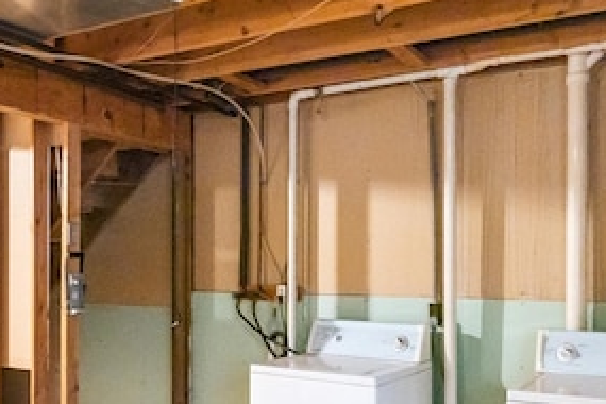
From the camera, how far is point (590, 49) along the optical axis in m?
2.82

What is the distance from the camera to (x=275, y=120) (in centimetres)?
373

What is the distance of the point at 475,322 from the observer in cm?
305

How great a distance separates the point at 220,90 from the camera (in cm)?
355

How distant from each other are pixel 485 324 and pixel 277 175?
1361 millimetres

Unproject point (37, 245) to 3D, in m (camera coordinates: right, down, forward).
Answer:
(-1.26, 0.21, 3.17)

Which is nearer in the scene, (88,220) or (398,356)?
(398,356)

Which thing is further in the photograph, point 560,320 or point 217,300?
point 217,300

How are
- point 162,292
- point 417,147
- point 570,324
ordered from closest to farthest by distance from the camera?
1. point 570,324
2. point 417,147
3. point 162,292

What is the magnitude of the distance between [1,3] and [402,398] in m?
2.13

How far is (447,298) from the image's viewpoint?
3011 millimetres

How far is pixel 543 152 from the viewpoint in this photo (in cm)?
300

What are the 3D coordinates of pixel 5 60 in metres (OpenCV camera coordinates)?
(-1.24, -0.57, 2.87)

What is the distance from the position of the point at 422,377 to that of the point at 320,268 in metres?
0.85

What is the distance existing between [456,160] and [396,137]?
36cm

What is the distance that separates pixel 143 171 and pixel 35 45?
1.25 metres

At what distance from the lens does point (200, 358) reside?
3.79m

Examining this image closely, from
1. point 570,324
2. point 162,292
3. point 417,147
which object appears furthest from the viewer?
point 162,292

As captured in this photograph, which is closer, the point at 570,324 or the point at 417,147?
the point at 570,324

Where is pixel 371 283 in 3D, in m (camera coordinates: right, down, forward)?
(0.34, 0.41, 3.32)

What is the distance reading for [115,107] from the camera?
342 centimetres

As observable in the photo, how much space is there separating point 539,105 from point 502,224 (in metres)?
0.54

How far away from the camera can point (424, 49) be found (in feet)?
10.2
